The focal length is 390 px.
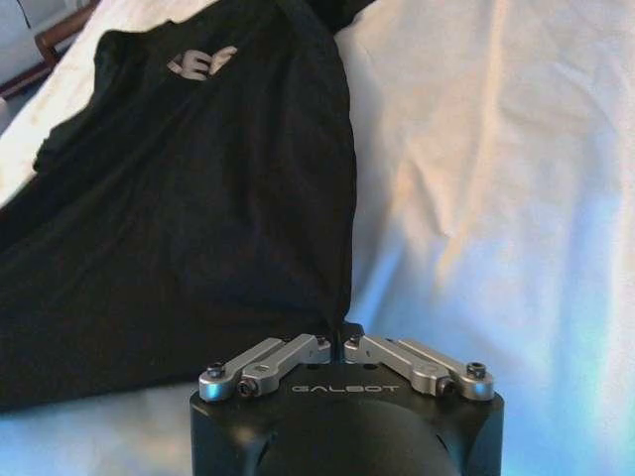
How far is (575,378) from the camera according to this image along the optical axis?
204mm

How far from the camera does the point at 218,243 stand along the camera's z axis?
30.0cm

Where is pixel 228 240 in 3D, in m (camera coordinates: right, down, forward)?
(-0.064, 0.000, 0.296)

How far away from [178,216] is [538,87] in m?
0.310

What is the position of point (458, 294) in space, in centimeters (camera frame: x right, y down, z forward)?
(9.2, 3.4, 24.4)

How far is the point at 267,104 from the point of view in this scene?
384mm

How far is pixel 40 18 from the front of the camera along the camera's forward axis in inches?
125.15

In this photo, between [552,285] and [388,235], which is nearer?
[552,285]

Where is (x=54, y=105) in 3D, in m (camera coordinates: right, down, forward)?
(-0.506, -0.263, 0.752)

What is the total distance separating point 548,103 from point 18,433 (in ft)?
1.600

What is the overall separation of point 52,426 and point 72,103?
591 millimetres

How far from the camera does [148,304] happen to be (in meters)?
0.304

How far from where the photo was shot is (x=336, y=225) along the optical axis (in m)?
0.274

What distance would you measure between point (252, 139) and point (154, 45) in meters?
0.432

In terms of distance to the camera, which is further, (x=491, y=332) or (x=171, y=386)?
(x=171, y=386)

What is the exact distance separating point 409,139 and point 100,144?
0.370 metres

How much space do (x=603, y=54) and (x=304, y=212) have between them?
0.245 meters

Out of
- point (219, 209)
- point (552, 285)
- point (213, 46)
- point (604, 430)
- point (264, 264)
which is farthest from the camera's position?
point (213, 46)

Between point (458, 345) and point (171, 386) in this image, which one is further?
point (171, 386)

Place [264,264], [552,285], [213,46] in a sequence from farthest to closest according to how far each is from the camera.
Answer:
[213,46]
[264,264]
[552,285]

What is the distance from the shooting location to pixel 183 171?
0.382 metres

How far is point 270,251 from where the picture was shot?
27.3 centimetres

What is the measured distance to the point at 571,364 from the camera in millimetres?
207
